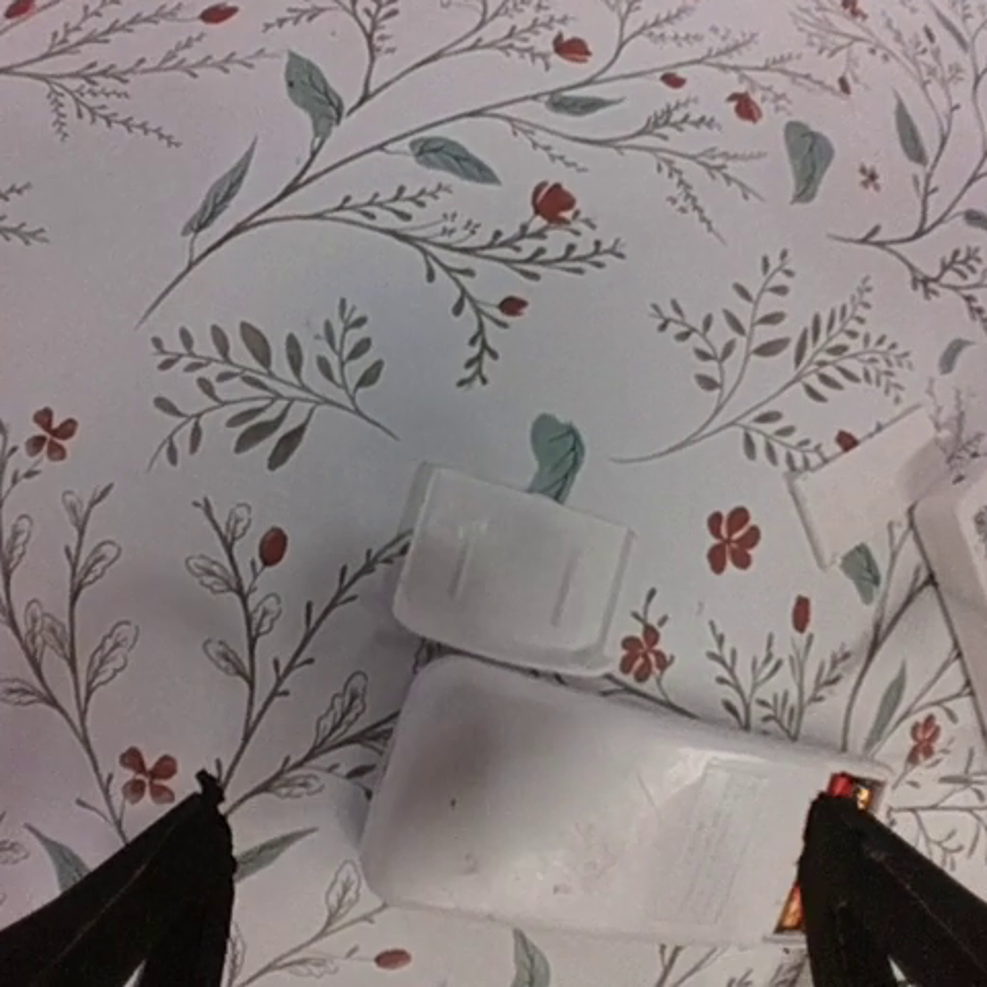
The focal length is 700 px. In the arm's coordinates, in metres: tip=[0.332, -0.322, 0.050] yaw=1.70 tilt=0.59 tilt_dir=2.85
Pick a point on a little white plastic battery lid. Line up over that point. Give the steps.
Little white plastic battery lid: pixel (513, 574)
Where the gripper would land: (467, 767)
Offset right in the picture: about 0.013 m
Offset up in the picture: about 0.038 m
Picture right, in the arm's axes = (cos(yaw), sin(yaw)) = (cos(1.70), sin(1.70)) = (-0.129, 0.992)
Picture up, in the arm's axes = (-sin(yaw), cos(yaw)) = (-0.992, -0.129)
Move = offset right * picture right + offset up * picture up = 0.013 * (-0.129, 0.992) + 0.038 * (-0.992, -0.129) = (-0.039, 0.008) m
New position = tip + move = (0.332, -0.322) + (-0.039, 0.008) = (0.293, -0.314) m
Length of the move = sqrt((-0.039)^2 + 0.008^2) = 0.040 m
Lined up before the move (within 0.02 m)? 0.040 >= 0.02, so no
